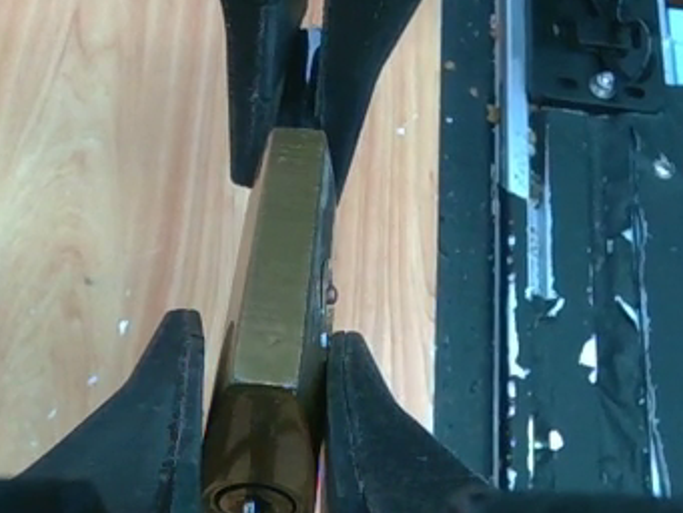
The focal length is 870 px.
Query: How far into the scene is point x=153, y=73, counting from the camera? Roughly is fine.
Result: 419 millimetres.
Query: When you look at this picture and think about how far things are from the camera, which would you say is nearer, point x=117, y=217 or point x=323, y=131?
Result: Point x=323, y=131.
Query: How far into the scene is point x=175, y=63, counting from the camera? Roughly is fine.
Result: 422 millimetres.
